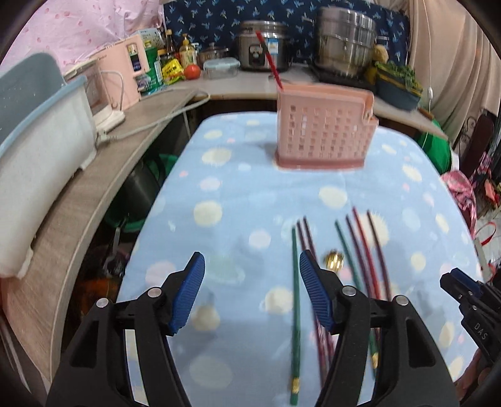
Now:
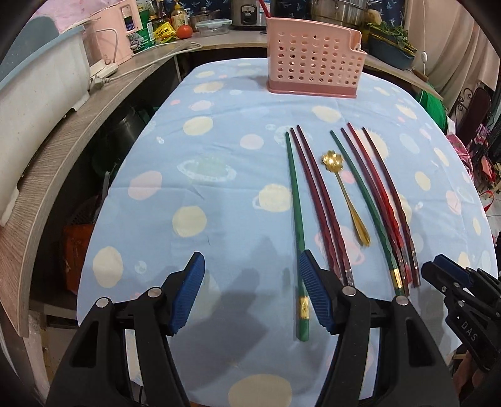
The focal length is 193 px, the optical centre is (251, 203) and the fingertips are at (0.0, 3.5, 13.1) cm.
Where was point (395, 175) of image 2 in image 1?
[391, 262]
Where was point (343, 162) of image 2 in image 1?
[343, 259]
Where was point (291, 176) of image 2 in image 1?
[294, 276]
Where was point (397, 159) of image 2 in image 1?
[396, 242]
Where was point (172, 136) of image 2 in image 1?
[183, 222]
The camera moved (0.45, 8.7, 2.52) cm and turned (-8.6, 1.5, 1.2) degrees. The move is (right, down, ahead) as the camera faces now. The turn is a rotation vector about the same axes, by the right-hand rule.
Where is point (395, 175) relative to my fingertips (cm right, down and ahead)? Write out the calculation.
Same point in image 1: (391, 262)
Lens distortion: too large to triangulate
Depth by eye ≈ 20.5 cm
Right of the camera ≈ 19.6 cm
Down from the camera ≈ -3.7 cm
Offset = (right, down, depth) - fingertips = (19.6, -3.7, 20.5) - (0.0, 3.5, 13.1) = (19.6, -7.2, 7.4) cm
Between the fingers? no
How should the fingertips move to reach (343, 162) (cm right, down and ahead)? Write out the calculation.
Same point in image 1: (343, 259)
Lens distortion: too large to triangulate
Depth by eye ≈ 21.7 cm
Right of the camera ≈ 11.5 cm
Down from the camera ≈ -5.1 cm
Offset = (right, down, depth) - fingertips = (11.5, -5.1, 21.7) - (0.0, 3.5, 13.1) = (11.5, -8.6, 8.6) cm
Between the fingers? no
